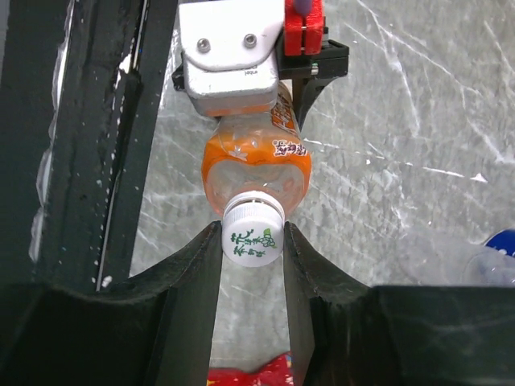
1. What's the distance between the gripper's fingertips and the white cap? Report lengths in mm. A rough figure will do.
10
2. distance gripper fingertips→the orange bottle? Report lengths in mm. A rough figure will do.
46
